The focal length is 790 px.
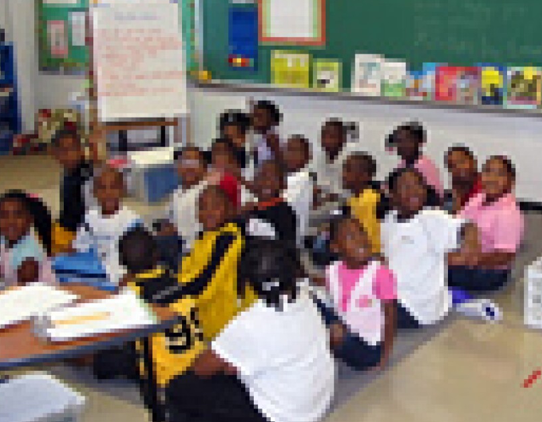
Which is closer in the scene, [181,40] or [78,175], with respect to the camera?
[78,175]

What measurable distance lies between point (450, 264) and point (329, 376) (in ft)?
4.60

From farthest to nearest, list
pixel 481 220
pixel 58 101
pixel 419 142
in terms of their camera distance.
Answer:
pixel 58 101 > pixel 419 142 > pixel 481 220

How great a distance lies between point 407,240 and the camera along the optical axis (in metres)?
3.27

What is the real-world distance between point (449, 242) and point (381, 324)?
0.66 m

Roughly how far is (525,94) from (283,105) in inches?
77.9

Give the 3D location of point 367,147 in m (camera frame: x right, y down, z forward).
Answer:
(0.73, -0.48, 5.98)

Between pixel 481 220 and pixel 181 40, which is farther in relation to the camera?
pixel 181 40

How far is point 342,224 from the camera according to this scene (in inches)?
108

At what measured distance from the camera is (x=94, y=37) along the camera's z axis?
5.91 metres

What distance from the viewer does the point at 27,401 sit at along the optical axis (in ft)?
7.36

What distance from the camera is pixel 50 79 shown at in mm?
8401

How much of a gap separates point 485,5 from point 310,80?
146 cm

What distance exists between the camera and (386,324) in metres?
2.90

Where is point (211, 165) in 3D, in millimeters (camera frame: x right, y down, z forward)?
(-307, -235, 4111)

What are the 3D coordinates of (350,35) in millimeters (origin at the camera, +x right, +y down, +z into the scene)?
(590, -1307, 5887)

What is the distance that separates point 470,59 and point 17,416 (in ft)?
13.6

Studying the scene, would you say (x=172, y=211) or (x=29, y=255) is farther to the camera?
(x=172, y=211)

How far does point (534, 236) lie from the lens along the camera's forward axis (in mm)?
4838

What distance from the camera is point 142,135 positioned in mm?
6830

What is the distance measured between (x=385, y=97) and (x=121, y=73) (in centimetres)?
197

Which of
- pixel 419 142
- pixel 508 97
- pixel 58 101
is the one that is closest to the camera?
pixel 419 142

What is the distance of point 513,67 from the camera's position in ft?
17.1
